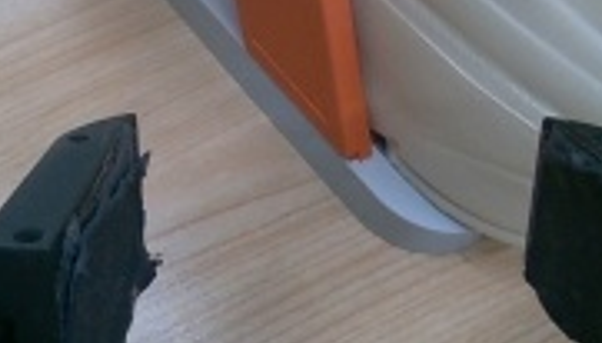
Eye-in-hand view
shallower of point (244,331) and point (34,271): point (34,271)
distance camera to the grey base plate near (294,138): 173 mm
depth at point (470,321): 165 mm
